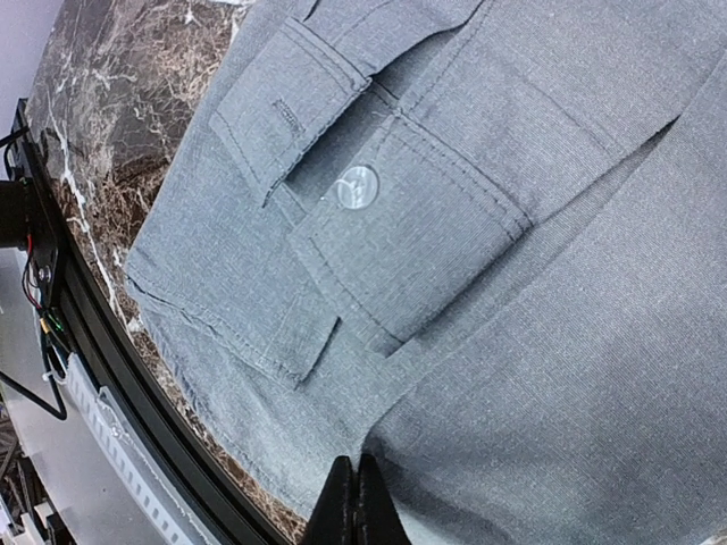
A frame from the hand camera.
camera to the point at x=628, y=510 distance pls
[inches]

Approx. 3.0 inches.

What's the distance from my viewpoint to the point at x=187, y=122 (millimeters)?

Approx. 162 millimeters.

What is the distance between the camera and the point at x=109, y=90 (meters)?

Approx. 0.202 meters.

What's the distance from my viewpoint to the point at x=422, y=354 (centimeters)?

Approx. 10.8 centimeters.

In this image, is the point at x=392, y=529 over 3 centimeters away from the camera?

Yes.

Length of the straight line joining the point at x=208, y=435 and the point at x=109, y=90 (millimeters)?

Approx. 221 millimeters.

